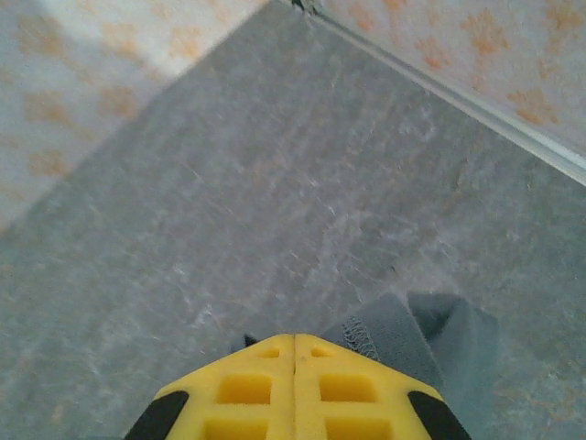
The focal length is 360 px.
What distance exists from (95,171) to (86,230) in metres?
0.102

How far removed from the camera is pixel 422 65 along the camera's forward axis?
43.0cm

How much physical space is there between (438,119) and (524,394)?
265 mm

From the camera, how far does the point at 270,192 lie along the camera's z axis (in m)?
0.421

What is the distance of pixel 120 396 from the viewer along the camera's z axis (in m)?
0.381

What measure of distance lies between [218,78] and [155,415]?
1.807ft

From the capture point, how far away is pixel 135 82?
1.799 feet

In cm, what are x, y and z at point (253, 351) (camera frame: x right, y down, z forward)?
(-1.0, 3.0, 8.0)

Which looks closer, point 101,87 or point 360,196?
point 360,196

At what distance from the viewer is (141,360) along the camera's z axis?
0.390 metres

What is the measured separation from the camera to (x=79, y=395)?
1.311 feet

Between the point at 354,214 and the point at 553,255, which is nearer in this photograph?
the point at 553,255

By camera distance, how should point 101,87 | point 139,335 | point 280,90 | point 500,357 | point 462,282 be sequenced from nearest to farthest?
point 500,357, point 462,282, point 139,335, point 280,90, point 101,87

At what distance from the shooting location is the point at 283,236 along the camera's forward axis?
39.1 cm

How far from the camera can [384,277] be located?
0.334 metres

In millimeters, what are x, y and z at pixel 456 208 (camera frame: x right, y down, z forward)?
(151, -8, 337)

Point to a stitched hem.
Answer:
(367, 335)
